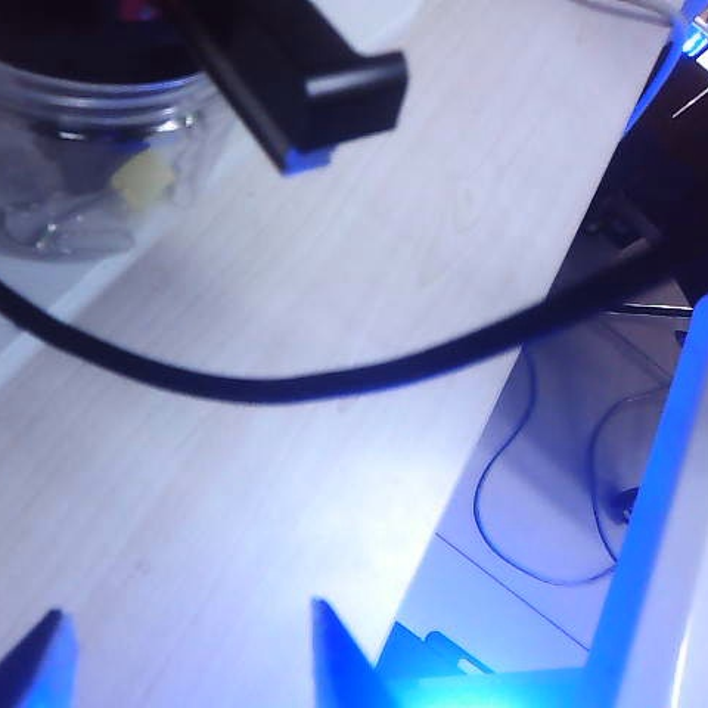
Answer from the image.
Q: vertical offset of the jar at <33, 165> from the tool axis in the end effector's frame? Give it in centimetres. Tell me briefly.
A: The gripper should go 3.9cm up.
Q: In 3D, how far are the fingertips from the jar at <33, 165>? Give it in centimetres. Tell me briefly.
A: approx 12.4cm
